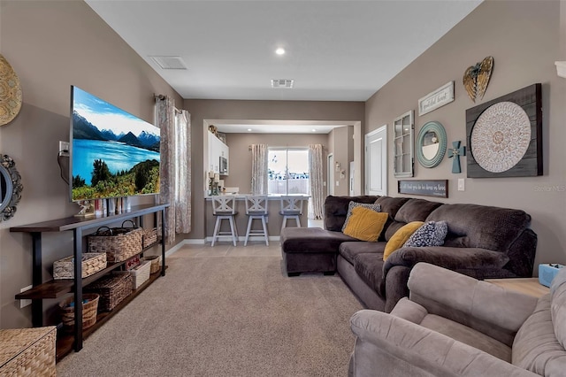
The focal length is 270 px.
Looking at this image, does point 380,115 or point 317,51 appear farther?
point 380,115

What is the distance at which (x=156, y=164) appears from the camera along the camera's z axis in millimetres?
3188

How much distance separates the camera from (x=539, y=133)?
72.2 inches

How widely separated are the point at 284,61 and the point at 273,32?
0.67m

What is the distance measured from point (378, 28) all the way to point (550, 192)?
6.79 ft

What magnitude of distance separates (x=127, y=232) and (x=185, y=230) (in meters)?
1.94

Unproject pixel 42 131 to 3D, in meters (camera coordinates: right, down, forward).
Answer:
(-1.73, -0.41, 1.93)

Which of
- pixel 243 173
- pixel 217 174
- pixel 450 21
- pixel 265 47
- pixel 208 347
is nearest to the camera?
pixel 208 347

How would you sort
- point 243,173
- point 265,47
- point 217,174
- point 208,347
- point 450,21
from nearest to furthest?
point 208,347 → point 450,21 → point 265,47 → point 217,174 → point 243,173

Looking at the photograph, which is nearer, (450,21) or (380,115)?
(450,21)

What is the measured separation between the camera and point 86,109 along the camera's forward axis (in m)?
2.00

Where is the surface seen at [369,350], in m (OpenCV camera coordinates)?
(0.34, 0.63, 1.05)

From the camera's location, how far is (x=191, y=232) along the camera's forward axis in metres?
5.00

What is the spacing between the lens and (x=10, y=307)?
5.57 ft

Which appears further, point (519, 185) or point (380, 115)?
point (380, 115)

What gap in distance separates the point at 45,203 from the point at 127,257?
0.82m

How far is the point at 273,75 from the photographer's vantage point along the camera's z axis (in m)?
3.89

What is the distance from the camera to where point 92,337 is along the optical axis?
2.00 metres

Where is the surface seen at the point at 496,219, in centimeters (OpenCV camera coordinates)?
(153, 22, 191)

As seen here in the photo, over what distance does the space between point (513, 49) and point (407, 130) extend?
1.63 metres

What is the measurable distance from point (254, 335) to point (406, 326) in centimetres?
136

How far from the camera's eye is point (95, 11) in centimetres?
247

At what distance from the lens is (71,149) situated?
73.6 inches
